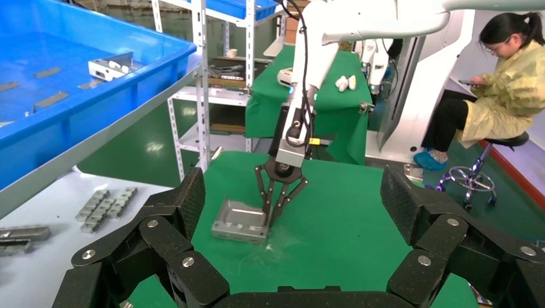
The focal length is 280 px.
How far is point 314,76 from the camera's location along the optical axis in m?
0.509
